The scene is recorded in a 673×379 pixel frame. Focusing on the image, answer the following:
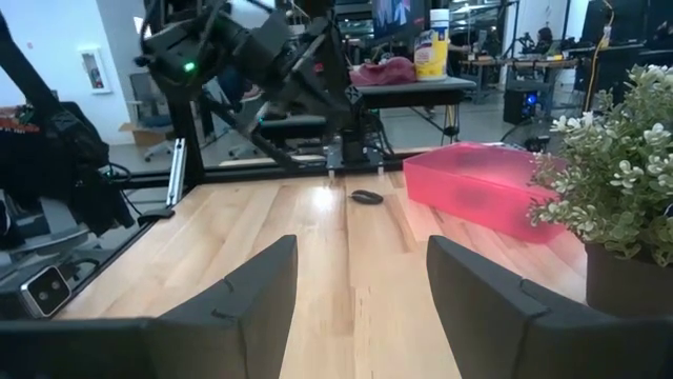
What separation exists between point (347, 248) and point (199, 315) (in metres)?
0.41

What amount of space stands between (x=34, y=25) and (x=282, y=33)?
5378mm

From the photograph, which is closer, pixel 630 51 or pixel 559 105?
pixel 630 51

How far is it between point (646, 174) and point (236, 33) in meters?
0.40

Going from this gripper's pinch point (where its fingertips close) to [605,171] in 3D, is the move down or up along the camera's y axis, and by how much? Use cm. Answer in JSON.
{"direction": "up", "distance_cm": 3.4}

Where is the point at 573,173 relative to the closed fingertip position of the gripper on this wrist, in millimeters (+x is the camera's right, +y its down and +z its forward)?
(178, -33, 156)

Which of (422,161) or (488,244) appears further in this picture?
(422,161)

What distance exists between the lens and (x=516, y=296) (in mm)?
67

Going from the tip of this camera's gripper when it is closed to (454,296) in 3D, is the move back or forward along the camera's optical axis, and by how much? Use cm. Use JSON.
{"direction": "back", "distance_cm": 2.2}

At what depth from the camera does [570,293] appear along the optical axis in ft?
1.15

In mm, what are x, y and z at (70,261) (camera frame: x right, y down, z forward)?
(-329, 87, 424)

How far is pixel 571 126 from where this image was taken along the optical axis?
0.27m

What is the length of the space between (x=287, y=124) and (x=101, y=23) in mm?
4558

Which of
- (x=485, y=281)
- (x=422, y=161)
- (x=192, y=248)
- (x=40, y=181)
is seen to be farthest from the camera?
(x=40, y=181)

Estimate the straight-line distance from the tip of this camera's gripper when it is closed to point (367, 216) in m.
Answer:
0.45

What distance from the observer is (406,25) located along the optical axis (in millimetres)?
1091

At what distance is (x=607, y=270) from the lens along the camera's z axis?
0.29 meters

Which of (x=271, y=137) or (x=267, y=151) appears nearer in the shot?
(x=267, y=151)

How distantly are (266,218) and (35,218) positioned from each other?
1.60 metres

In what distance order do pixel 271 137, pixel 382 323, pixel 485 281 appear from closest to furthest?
pixel 485 281, pixel 382 323, pixel 271 137

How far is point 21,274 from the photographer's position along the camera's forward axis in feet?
1.17

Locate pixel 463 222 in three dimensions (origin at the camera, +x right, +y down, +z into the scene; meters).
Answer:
(0.193, 0.045, 0.506)

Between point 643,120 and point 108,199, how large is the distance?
0.93 m

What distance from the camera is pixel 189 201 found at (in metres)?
0.68

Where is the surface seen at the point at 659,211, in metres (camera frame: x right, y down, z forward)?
(0.218, 0.013, 0.226)

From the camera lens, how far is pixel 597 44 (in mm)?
3629

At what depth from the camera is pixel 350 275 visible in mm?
407
